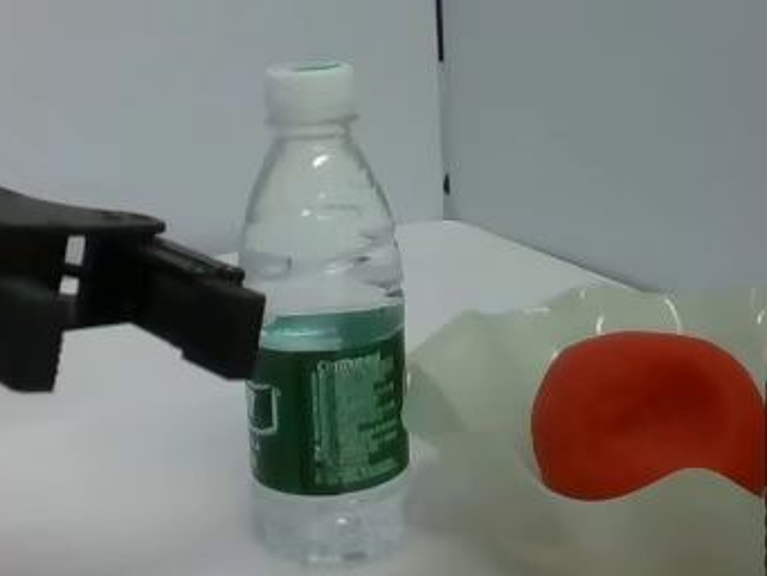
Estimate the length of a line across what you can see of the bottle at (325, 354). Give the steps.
True span ≈ 18.1 cm
Opposite edges: (313, 66), (334, 563)
Span in pixels = √((334 − 313)² + (563 − 66)²) = 497 px
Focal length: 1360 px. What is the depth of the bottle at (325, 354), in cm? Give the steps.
Distance = focal length × true span / span in pixels = 1360 × 18.1 / 497 = 49.5 cm
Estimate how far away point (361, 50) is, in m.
0.959
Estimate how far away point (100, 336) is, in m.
0.764
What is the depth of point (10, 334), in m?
0.309
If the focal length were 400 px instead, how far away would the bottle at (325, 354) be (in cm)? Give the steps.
Distance = focal length × true span / span in pixels = 400 × 18.1 / 497 = 14.6 cm
